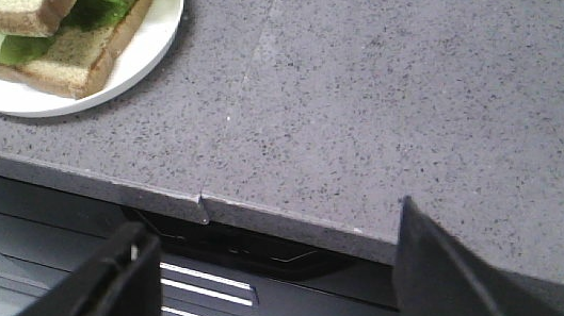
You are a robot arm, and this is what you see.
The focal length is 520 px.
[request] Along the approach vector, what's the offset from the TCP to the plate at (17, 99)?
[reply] 24.5 cm
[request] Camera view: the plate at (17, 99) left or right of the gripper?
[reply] left
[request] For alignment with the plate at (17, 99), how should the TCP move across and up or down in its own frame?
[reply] 17.5 cm left and 4.8 cm down
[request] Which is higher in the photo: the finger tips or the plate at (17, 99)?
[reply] the plate at (17, 99)
